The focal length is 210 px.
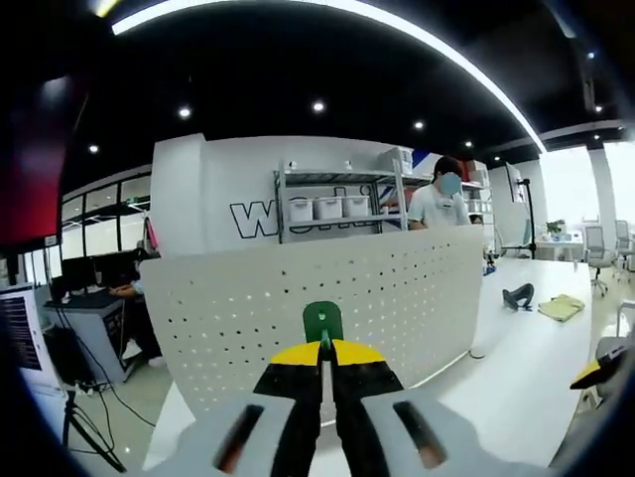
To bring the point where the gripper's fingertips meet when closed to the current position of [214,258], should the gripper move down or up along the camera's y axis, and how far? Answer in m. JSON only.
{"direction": "up", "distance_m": 0.030}

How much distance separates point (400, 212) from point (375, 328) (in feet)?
8.035

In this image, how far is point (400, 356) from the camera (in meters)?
0.354

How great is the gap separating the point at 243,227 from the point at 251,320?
97.10 inches

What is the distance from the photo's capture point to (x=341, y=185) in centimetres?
295.9

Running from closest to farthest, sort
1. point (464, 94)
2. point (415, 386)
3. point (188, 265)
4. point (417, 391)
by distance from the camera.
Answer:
1. point (417, 391)
2. point (188, 265)
3. point (415, 386)
4. point (464, 94)

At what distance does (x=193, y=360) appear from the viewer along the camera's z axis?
9.39 inches

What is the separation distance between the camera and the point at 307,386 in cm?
6.2

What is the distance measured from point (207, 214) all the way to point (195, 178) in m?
0.498

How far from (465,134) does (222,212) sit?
4.686 metres

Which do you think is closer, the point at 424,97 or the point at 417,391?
the point at 417,391

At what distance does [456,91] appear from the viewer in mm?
1999

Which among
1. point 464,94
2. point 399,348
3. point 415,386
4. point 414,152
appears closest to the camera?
point 399,348

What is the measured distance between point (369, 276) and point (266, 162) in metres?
2.706

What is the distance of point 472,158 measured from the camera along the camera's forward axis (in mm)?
4095

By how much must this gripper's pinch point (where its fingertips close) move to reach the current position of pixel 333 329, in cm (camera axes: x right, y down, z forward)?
(1.0, 0.3, -0.1)

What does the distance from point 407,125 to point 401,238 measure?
11.979ft

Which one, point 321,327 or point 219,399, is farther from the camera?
point 219,399

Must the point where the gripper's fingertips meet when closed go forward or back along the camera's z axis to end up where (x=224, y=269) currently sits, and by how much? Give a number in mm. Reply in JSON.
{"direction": "forward", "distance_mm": 131}

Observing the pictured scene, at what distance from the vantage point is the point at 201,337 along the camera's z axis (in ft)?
0.801

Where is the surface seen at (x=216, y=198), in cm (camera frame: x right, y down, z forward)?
(-136.3, -58.1, 242.0)

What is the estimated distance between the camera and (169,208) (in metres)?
1.992

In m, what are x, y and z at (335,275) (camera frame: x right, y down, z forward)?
(0.019, 0.047, 0.305)

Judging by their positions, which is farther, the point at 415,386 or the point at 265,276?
the point at 415,386

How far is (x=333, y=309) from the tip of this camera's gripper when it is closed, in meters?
0.014

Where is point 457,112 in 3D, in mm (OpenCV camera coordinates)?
(2331, -2247, 2527)

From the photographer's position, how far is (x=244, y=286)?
264 millimetres
